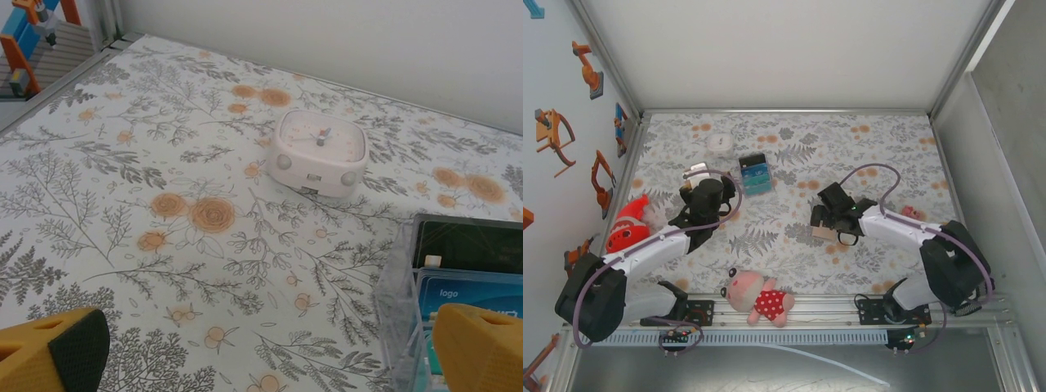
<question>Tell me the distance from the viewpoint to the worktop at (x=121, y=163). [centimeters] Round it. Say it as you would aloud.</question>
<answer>thirty-three centimetres</answer>
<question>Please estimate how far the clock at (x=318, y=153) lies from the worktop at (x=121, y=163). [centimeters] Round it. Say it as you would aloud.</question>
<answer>nineteen centimetres</answer>
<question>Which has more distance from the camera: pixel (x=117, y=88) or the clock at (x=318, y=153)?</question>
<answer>pixel (x=117, y=88)</answer>
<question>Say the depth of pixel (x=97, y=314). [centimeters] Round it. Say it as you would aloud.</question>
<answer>nine centimetres</answer>
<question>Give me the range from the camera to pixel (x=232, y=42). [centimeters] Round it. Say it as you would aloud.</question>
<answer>fifty-five centimetres</answer>
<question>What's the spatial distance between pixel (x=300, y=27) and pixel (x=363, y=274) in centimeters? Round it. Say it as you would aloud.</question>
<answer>thirty-eight centimetres</answer>
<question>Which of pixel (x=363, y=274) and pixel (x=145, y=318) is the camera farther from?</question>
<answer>pixel (x=363, y=274)</answer>
